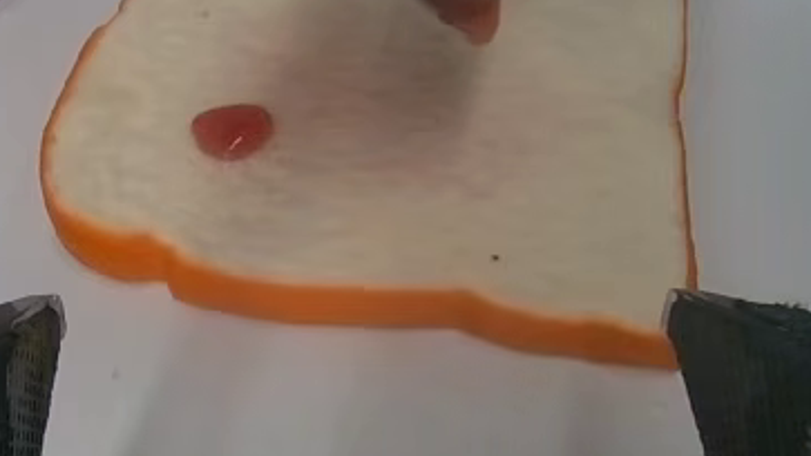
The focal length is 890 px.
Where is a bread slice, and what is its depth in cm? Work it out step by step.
Location: (488, 193)
Edges: (43, 153), (682, 153)
Span in the image = 682 - 43 = 639 px
Actual span ≈ 13.5 cm
Depth = focal length · actual span / span in the image = 890 · 13.5 / 639 = 18.8 cm
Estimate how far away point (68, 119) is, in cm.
20.3
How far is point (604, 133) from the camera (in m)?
0.18
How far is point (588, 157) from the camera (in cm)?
17.9
